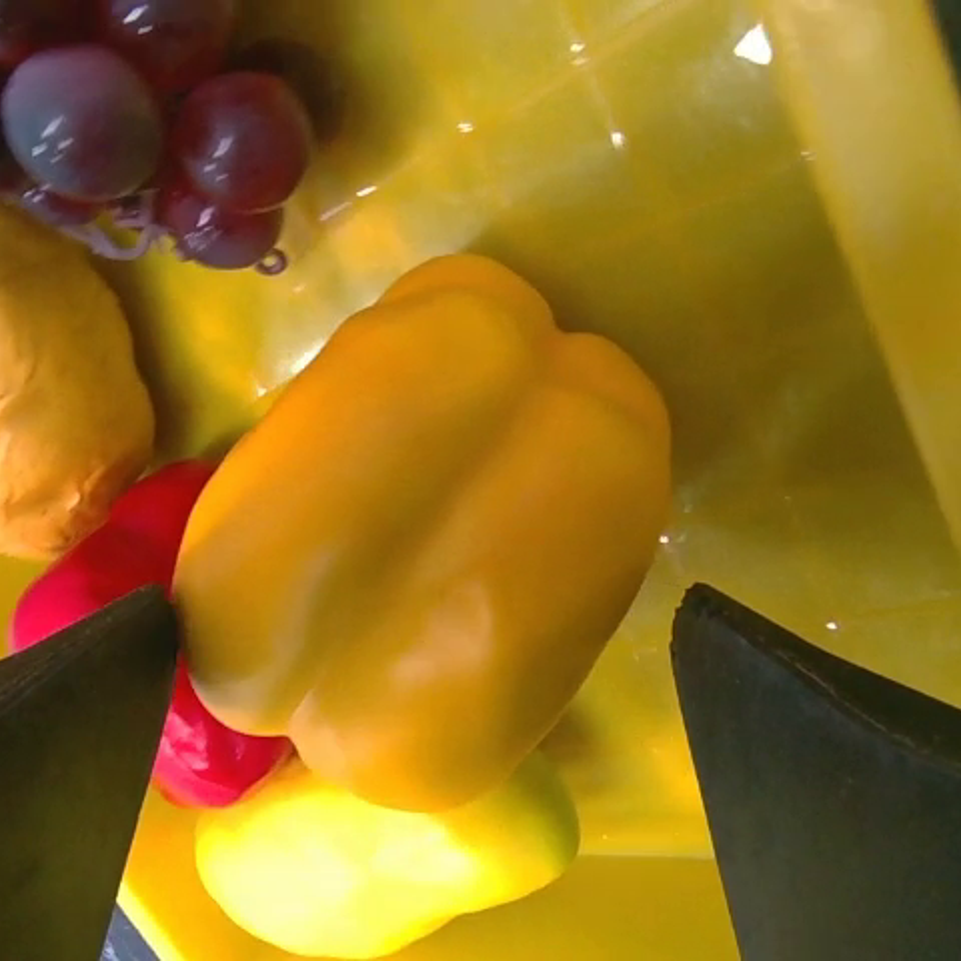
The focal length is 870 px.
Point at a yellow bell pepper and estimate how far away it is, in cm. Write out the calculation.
Location: (429, 515)
Edge pixels: (293, 737), (563, 332)
Apparent size = sqrt((563 - 293)**2 + (737 - 332)**2) = 487 px
Real size ~ 7.6 cm
Distance from the camera = focal length * real size / apparent size = 870 * 7.6 / 487 = 13.6 cm
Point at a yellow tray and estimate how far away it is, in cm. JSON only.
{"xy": [723, 181], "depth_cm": 13.6}
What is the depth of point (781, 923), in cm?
10.2
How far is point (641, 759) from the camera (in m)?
0.20
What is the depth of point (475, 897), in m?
0.19
